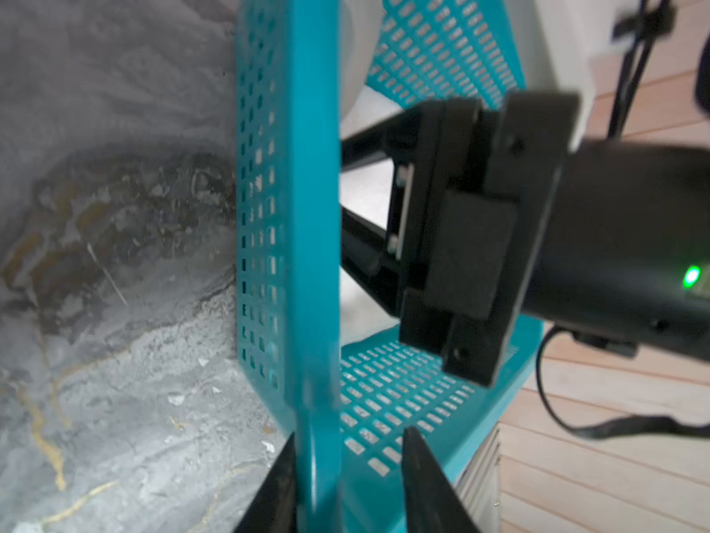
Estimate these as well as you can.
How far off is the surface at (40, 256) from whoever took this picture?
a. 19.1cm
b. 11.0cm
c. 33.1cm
b.
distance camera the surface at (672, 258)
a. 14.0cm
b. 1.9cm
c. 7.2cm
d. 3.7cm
c.
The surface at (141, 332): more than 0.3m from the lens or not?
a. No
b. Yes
a.
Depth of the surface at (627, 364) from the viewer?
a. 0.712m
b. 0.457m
b.
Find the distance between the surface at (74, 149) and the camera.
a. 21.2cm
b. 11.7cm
b.
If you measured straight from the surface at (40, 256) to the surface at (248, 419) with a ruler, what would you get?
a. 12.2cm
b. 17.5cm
a.
